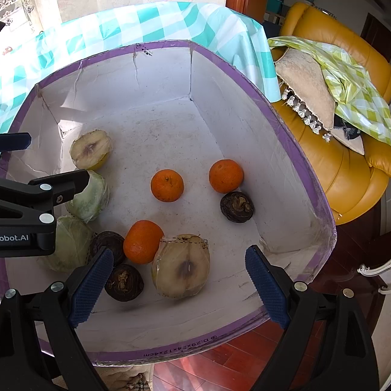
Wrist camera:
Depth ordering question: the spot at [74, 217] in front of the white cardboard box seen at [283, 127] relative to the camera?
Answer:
No.
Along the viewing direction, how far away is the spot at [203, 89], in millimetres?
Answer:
247mm.
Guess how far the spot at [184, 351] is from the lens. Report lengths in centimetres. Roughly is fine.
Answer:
7cm.
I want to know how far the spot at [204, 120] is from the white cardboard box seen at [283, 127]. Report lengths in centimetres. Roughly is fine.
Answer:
17cm.
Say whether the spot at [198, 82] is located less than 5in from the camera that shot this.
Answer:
No.
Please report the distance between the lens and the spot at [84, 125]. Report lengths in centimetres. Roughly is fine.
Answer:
26cm.
